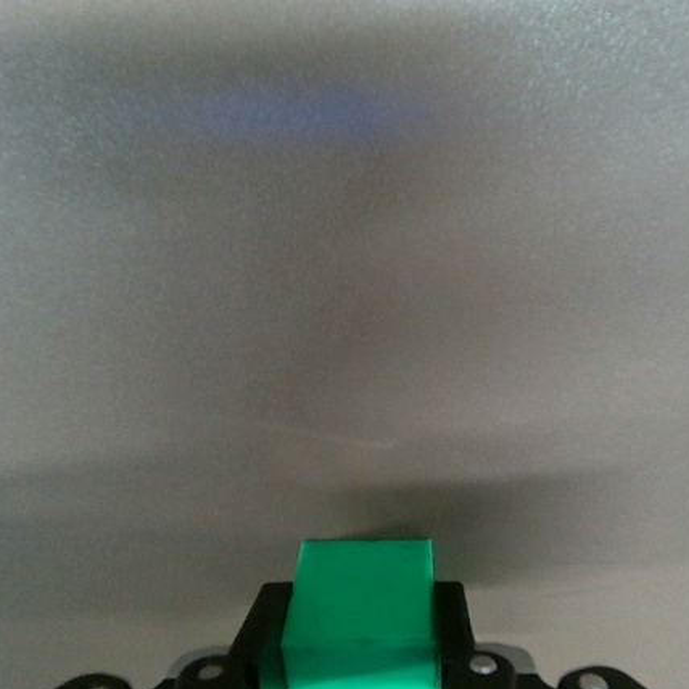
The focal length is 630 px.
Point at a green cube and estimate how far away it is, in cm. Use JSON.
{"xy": [358, 643], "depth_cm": 13.5}
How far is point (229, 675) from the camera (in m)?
0.12
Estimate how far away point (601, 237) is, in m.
0.13
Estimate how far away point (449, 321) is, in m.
0.14
